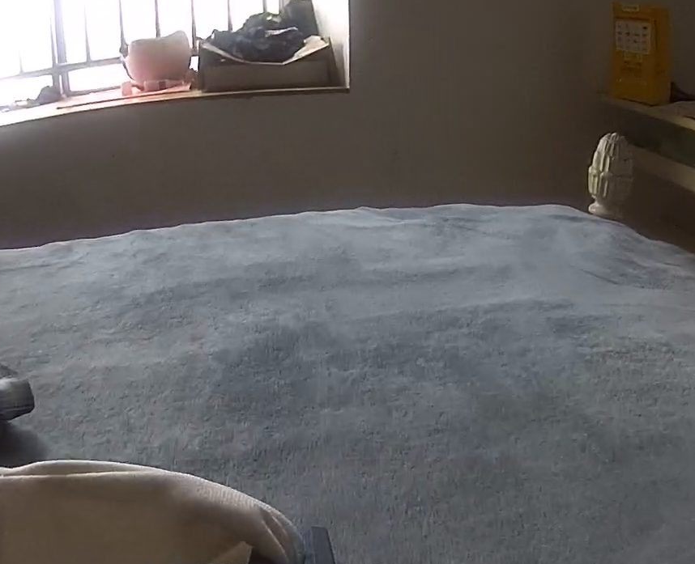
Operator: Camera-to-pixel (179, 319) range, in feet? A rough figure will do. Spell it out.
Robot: Two feet.
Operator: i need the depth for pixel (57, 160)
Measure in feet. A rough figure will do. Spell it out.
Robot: Four feet.
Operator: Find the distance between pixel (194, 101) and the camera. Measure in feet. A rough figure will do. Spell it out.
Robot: Five feet.
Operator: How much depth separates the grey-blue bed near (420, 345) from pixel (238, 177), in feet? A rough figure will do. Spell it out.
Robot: Three feet.
